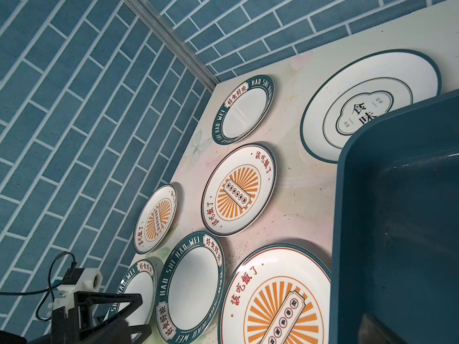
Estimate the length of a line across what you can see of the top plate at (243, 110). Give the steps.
Physical span: about 18.4 cm
Edge pixels: (215, 141), (270, 78)
Apparent span = sqrt((270 - 215)^2 + (141 - 78)^2) = 84 px
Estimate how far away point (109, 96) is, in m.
0.592
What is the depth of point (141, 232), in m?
0.628
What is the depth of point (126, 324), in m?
0.091
